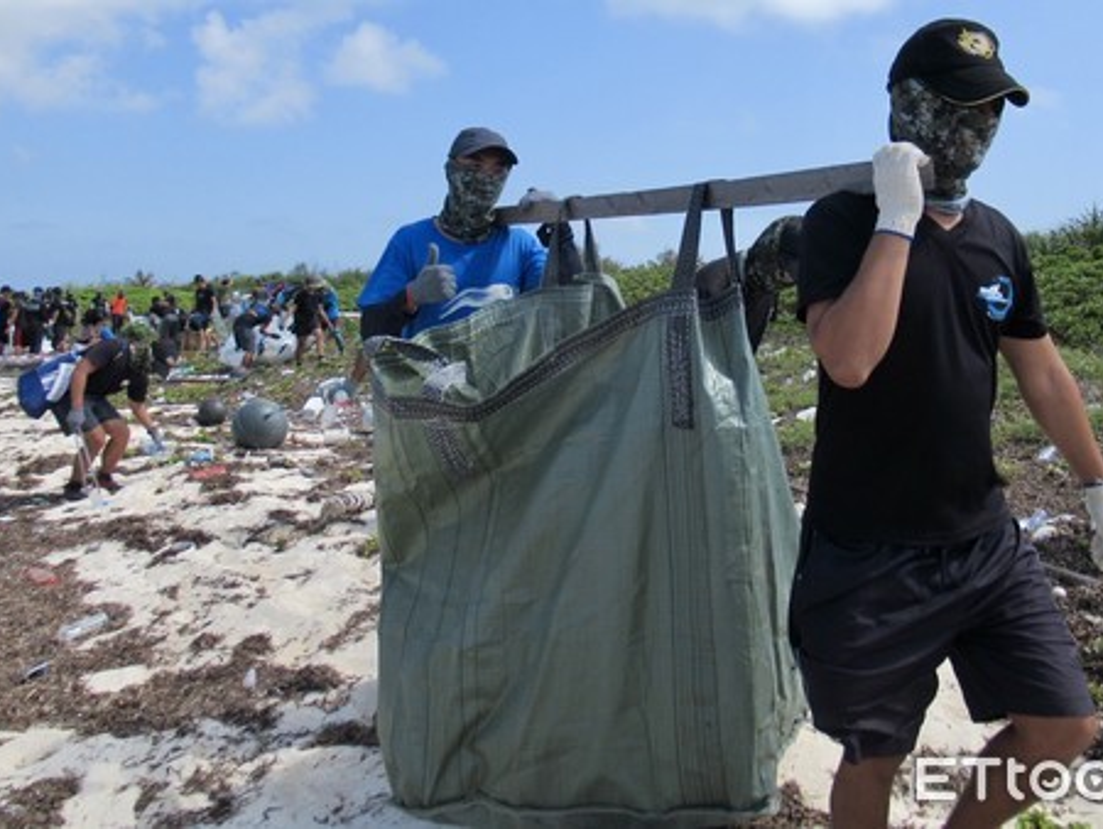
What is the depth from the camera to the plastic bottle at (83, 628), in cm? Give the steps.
Edge pixels: (57, 637), (108, 616)
Physical size parallel to the image plane ≈ 25.9 cm
Size in pixels = √((108 - 57)² + (637 - 616)²) = 55 px
Focal length ≈ 1120 px
Distance from the camera = focal length · physical size / size in pixels = 1120 · 25.9 / 55 = 527.4 cm
